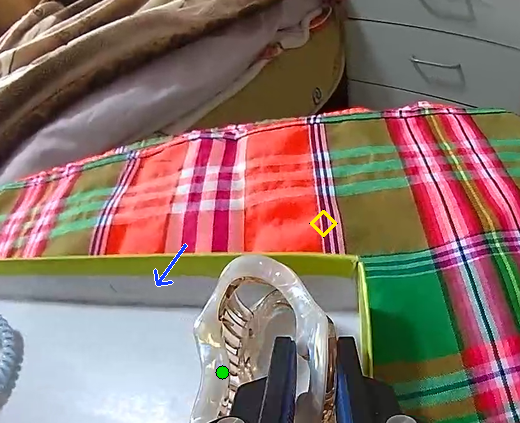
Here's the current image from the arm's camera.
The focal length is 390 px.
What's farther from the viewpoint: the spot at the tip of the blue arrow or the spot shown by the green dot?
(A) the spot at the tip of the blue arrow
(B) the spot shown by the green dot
A
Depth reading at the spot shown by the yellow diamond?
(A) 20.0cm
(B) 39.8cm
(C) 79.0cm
A
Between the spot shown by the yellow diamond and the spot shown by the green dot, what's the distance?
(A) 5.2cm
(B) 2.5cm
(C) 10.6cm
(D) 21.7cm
C
